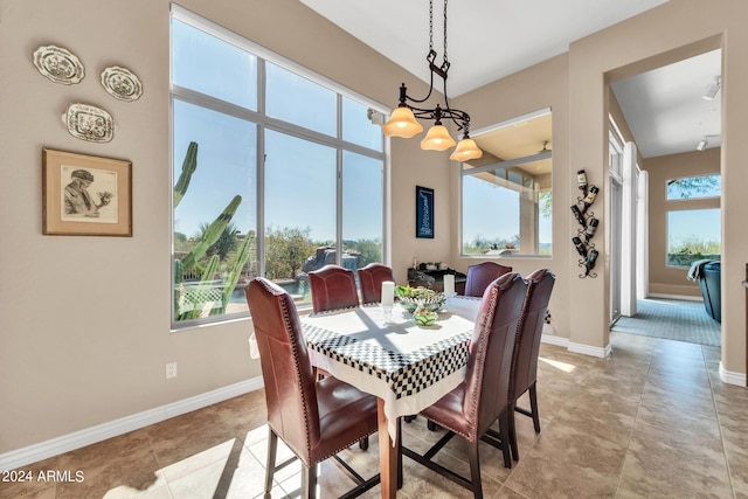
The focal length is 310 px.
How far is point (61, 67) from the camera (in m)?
1.932
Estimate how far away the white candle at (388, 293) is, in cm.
204.3
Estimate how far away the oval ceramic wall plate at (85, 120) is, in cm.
203.3
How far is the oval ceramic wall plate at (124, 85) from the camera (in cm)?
214.8
